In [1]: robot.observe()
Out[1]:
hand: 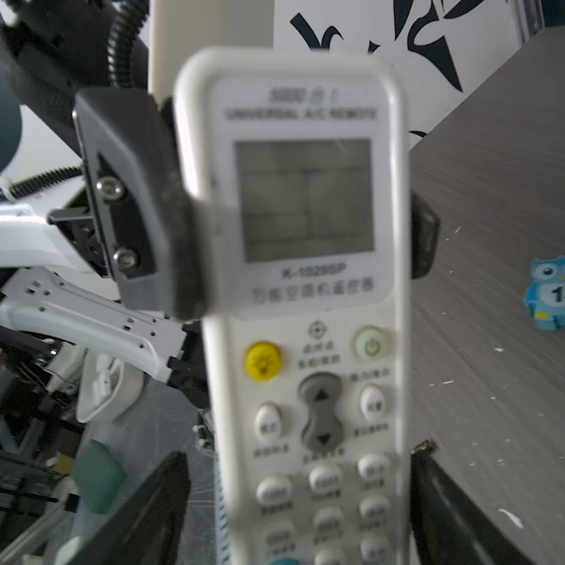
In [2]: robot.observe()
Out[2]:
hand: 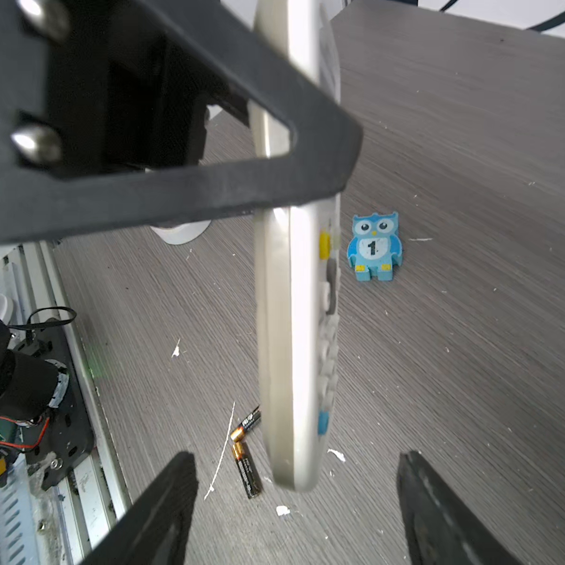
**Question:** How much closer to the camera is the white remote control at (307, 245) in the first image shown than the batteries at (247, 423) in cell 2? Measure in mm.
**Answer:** 224 millimetres

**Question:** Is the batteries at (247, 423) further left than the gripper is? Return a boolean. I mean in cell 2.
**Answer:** true

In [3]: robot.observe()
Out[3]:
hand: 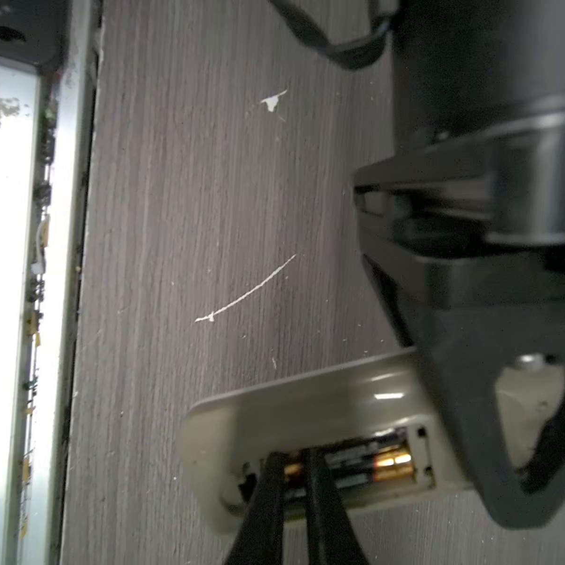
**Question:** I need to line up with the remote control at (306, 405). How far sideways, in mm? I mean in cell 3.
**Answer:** right by 4 millimetres

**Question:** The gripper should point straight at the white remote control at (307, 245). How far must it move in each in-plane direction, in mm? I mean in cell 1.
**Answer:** right by 3 millimetres, then up by 64 millimetres

